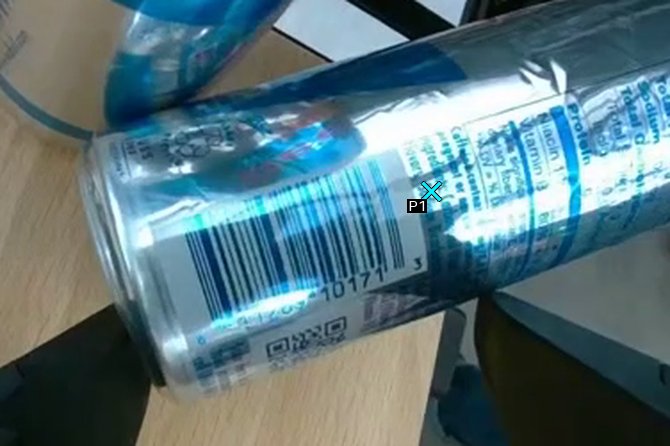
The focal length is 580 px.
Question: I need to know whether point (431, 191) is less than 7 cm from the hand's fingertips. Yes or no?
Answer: Yes

